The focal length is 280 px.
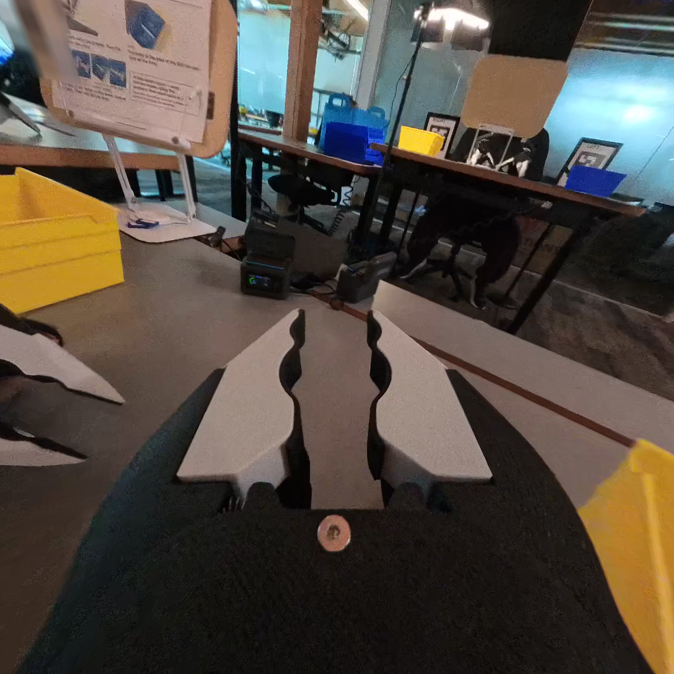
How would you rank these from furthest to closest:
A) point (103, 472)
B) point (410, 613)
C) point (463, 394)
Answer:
1. point (103, 472)
2. point (463, 394)
3. point (410, 613)

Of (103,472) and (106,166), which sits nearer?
(103,472)

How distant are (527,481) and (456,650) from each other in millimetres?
36

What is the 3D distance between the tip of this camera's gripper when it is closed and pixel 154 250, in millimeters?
505

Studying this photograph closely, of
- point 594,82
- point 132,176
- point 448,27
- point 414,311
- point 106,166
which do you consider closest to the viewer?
point 414,311

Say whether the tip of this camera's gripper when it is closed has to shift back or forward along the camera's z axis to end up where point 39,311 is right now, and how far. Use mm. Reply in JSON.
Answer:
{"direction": "forward", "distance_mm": 177}

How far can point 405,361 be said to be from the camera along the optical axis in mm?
98

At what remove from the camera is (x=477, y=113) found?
124.6cm

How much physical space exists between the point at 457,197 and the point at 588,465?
1.516 meters

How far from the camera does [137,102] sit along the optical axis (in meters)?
0.492

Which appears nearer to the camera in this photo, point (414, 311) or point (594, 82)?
point (414, 311)

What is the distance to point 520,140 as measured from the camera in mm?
1518

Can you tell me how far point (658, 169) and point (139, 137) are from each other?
3.922 meters

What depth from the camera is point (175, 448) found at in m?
0.069

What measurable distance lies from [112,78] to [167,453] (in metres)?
0.718

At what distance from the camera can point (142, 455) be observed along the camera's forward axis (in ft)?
0.222

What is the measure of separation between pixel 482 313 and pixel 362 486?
2.238m

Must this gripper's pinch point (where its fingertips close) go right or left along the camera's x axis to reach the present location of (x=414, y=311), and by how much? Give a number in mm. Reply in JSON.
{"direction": "right", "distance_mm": 141}

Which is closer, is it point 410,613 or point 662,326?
point 410,613

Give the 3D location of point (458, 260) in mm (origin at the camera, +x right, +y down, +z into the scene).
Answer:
(1323, -829, 3084)

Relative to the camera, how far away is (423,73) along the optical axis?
302.7cm

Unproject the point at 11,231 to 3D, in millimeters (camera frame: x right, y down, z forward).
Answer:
(-320, -104, 278)

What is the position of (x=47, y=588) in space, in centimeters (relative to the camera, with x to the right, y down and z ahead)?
(-16.2, 14.1, 15.8)

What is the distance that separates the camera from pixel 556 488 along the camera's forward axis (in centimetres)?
6.1

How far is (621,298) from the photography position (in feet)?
10.205

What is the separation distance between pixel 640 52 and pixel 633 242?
1.535 metres

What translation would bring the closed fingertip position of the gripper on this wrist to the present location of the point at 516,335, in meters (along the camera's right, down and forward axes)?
(1.254, 0.005, 1.818)
